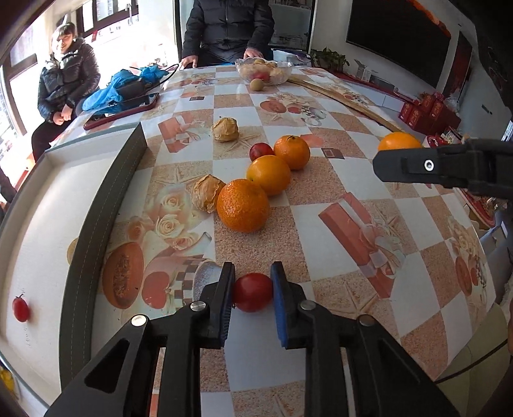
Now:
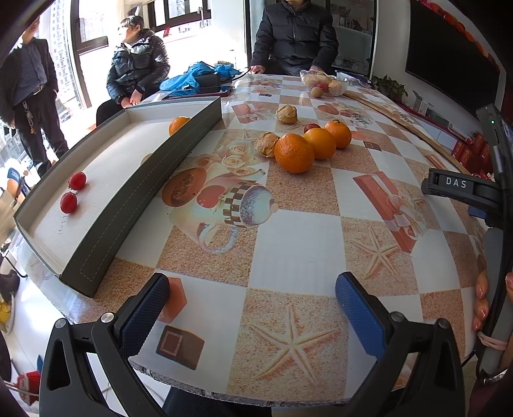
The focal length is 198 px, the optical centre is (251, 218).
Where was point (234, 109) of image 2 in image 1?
[161, 130]
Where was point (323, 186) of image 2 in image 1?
[286, 241]
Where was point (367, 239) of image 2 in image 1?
[344, 300]
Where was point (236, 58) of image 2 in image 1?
[166, 53]
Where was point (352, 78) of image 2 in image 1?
[290, 54]
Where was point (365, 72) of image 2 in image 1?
[304, 46]
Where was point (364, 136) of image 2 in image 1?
[321, 140]
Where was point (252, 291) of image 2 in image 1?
[236, 393]
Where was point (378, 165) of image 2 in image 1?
[343, 182]
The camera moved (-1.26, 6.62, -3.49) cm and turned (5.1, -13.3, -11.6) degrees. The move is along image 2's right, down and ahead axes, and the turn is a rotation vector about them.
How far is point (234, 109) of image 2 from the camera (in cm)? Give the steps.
Same point in image 1: (161, 130)
Lens distortion: too large to triangulate
Depth by eye: about 29.2 cm
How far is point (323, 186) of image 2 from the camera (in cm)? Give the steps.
Same point in image 1: (286, 241)
Lens distortion: small
Corrected for the turn = (286, 241) rotated by (-5.1, 13.3, 11.6) degrees = (329, 273)
Parallax in y = 273 - 186 = 87 px
Pixels from centre = 273 - 218 = 55 px
Depth = (focal length * move down - pixels from centre * move ahead) / parallax = (198 * 6.62 - 55 * (-3.49)) / 87 = (1310.76 - (-191.95)) / 87 = 1502.71 / 87 = 17.3 cm
